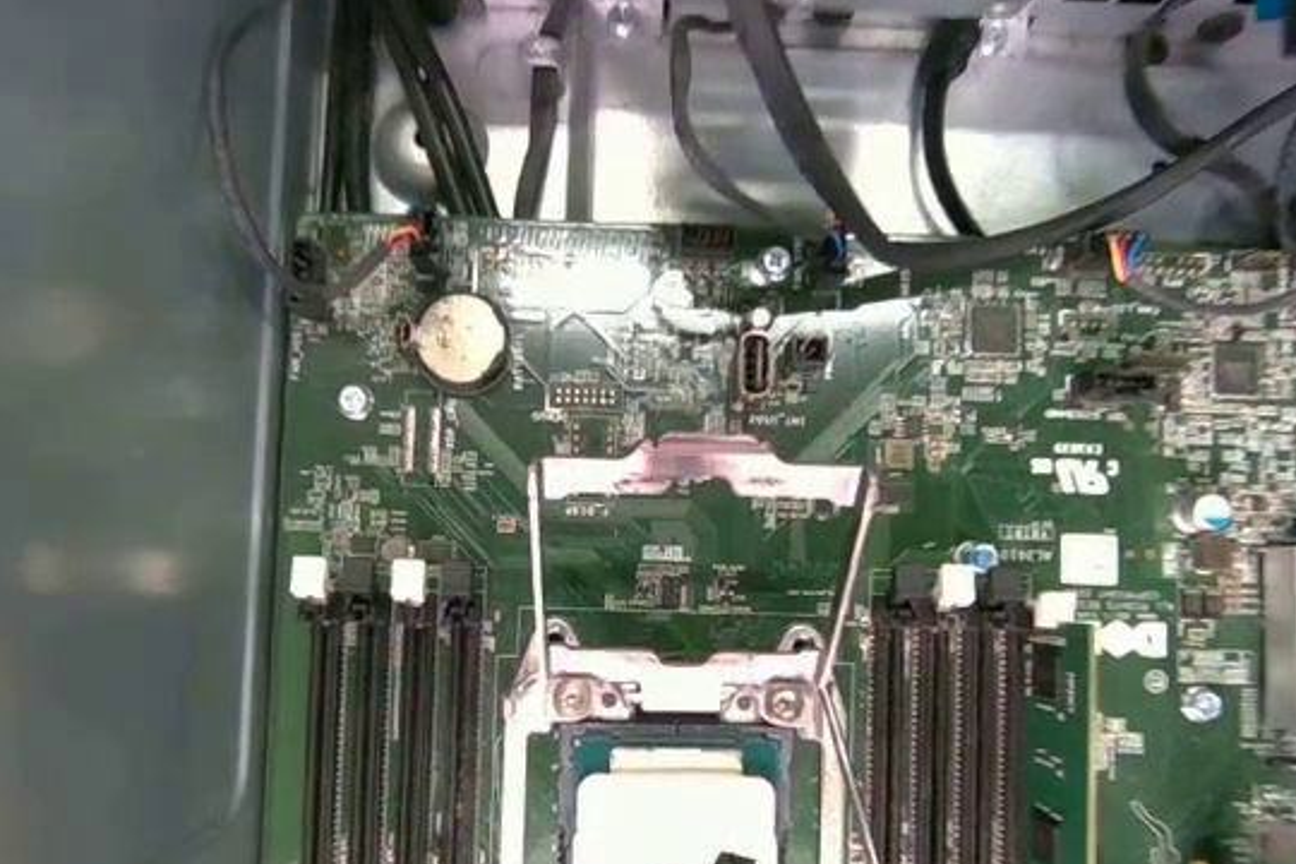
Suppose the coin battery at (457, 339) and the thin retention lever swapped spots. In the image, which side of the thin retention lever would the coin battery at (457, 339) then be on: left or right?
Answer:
Right.
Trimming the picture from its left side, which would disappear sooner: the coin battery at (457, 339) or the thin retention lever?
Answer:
The coin battery.
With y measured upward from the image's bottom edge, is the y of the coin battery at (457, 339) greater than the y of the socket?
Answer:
Yes.
